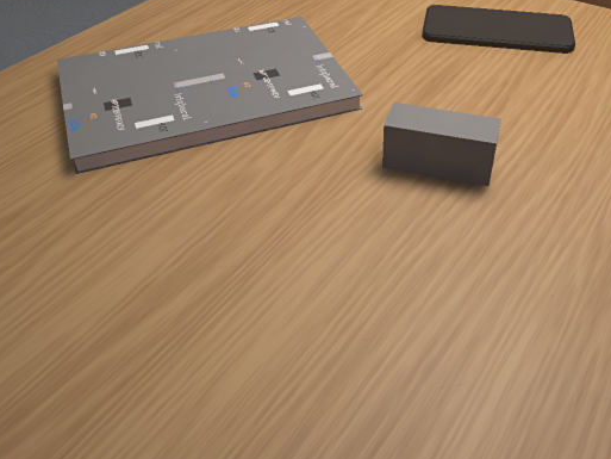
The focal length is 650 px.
What is the depth value of the phone seen at <499, 29>? Tell me briefly. Answer: It's roughly 24.1in from the lens.
Depth to the book seen at <198, 91>, please. Tell me briefly. Answer: It's 21.2in away.
How far does the phone seen at <499, 29> sit from the book seen at <198, 91>? Tell me briefly. Answer: About 11.7in apart.
What's the camera's distance to the block seen at <440, 143>? Tell me briefly. Answer: It's roughly 17.6in from the lens.
